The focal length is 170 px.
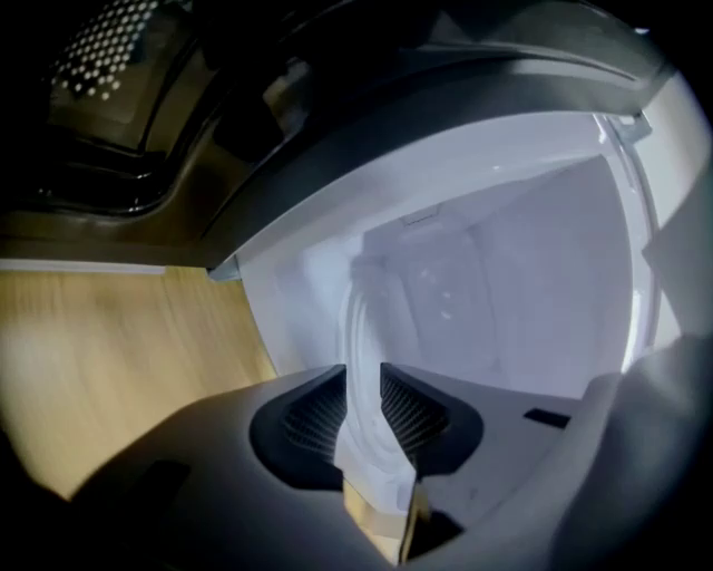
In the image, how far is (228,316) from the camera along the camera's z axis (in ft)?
0.30

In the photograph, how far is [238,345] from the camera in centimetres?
9.2

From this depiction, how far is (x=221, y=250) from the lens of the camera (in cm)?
6.6

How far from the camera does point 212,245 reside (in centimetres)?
6.2

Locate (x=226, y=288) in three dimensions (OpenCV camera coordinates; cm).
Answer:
(-8.7, 0.3, 9.4)

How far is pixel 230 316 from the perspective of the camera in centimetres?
9.2

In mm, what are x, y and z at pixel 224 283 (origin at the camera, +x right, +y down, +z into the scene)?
(-88, 0, 93)

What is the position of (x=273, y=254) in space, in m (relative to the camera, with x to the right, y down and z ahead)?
(-0.044, -0.015, 0.080)

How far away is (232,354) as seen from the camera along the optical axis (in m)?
0.09

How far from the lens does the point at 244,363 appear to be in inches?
3.59

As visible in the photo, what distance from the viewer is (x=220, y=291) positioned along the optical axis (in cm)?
8.9

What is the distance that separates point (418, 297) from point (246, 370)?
0.936ft

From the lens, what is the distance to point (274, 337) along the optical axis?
0.09 meters

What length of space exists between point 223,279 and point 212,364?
0.05m

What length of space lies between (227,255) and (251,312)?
50 mm
